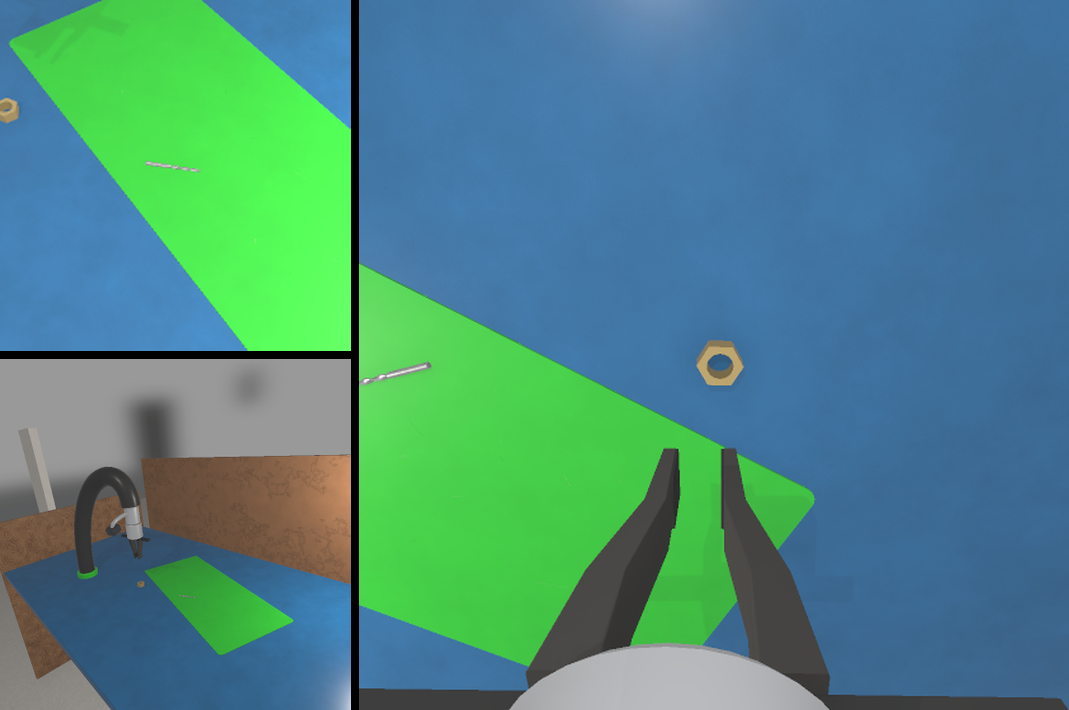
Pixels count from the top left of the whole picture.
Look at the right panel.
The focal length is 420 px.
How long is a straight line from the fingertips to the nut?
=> 4.8 in
